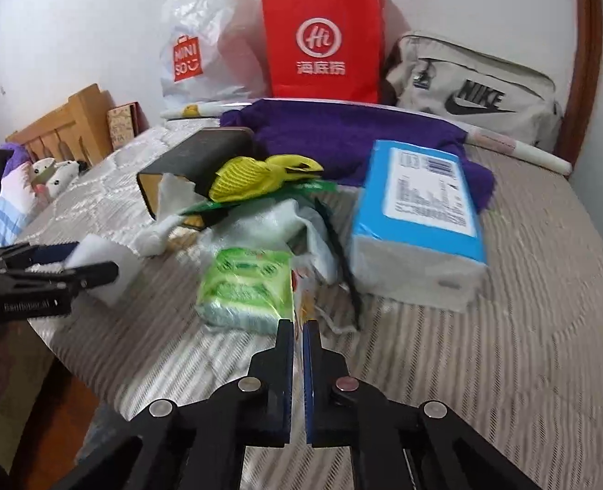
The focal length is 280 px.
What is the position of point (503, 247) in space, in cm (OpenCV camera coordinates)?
(20.4, 0.0, 23.4)

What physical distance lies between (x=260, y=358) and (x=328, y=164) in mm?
257

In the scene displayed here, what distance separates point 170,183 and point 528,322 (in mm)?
324

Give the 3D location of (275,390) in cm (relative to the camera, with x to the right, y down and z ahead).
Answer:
(-0.8, 4.2, 7.5)

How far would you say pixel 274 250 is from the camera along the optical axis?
0.194 m

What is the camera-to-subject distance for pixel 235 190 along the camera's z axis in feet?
0.639

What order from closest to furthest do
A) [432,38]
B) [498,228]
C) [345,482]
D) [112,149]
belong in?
[345,482] < [498,228] < [432,38] < [112,149]

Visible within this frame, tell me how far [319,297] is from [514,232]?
0.765 ft

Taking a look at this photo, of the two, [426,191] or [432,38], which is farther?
[432,38]

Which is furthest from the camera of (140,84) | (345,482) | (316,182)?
(140,84)

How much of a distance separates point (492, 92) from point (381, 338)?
0.482 meters

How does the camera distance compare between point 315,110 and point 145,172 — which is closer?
point 145,172

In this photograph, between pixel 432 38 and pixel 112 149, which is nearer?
pixel 432 38

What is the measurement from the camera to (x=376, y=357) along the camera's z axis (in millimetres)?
169

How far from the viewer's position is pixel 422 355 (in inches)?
6.55

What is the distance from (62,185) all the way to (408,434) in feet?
4.557

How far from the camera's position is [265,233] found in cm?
20.5

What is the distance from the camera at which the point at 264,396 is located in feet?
0.239

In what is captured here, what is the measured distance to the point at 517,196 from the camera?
1.001ft

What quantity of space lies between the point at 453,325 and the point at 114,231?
353 mm

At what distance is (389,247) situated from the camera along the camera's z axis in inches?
6.52

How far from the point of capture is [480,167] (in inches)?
10.24

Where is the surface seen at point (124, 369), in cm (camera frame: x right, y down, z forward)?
(-13.0, 9.0, 16.4)
